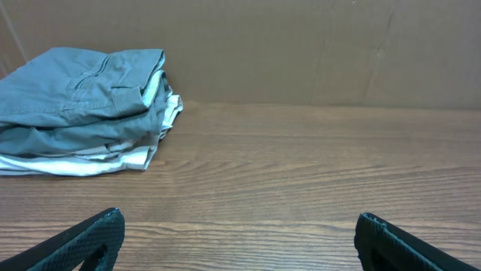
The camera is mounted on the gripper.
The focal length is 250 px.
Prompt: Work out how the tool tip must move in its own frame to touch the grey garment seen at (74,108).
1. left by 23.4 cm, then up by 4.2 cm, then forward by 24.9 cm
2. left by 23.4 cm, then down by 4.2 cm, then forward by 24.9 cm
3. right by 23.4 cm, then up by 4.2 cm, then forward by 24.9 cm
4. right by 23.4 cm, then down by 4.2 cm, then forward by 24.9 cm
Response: 2.

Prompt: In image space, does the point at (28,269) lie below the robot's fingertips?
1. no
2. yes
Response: 2.

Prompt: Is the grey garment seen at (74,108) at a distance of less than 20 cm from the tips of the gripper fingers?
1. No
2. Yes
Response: 1.

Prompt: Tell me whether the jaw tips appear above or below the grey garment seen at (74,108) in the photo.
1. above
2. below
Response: 2.

